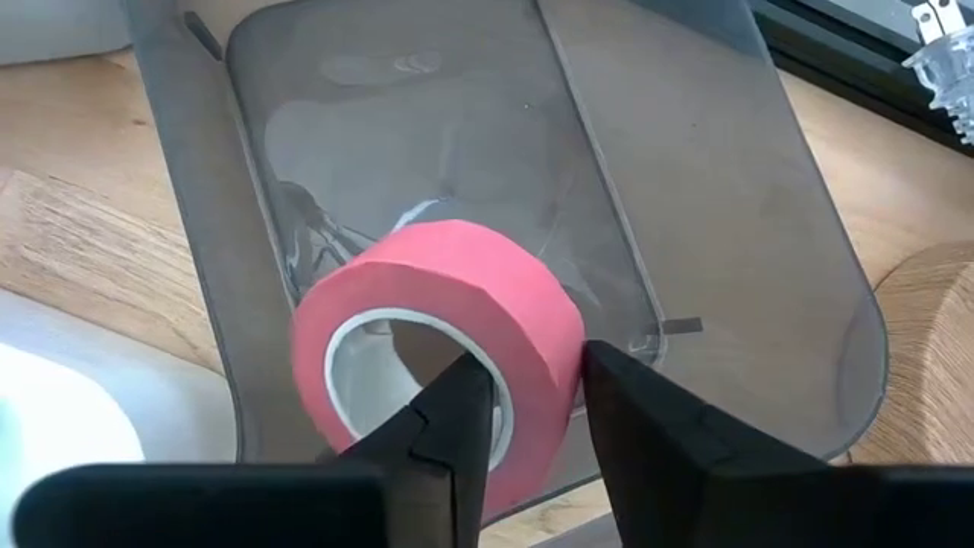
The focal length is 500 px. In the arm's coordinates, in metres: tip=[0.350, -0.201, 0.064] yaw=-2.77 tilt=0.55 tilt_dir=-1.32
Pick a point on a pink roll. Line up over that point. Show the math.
Pink roll: pixel (448, 279)
Where the gripper would land: (534, 361)
Gap right in the image ≈ -0.019 m
Gap up in the image ≈ 0.014 m
Image right, in the arm's axes = (cos(yaw), sin(yaw)) = (cos(-2.77), sin(-2.77)) = (-0.932, -0.363)
Image up, in the arm's axes = (-sin(yaw), cos(yaw)) = (0.363, -0.932)
Move = gap right × image right + gap up × image up = -0.019 × (-0.932, -0.363) + 0.014 × (0.363, -0.932) = (0.023, -0.006) m
Target = tip + move = (0.350, -0.201) + (0.023, -0.006) = (0.373, -0.207) m
Distance to move = √(0.023² + (-0.006)²) = 0.024 m
Lined up before the move (within 0.02 m)? 0.024 ≥ 0.02, so no
